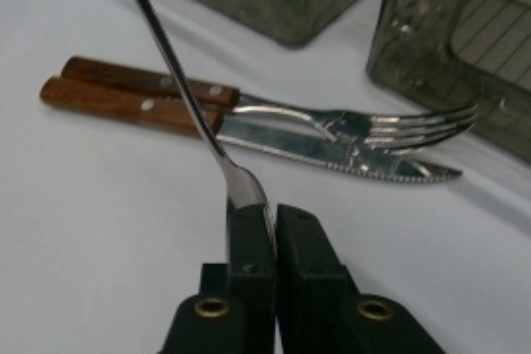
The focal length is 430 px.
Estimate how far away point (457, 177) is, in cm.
18.0
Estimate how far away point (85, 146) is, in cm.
21.1
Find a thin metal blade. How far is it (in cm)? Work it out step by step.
Position in the image: (360, 162)
Endpoints: (221, 128), (443, 180)
Span in the image = sqrt((443 - 221)^2 + (180 - 128)^2) = 228 px
Real span ≈ 9.9 cm
Distance from the camera = focal length * real span / span in the image = 430 * 9.9 / 228 = 18.7 cm
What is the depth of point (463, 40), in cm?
16.3
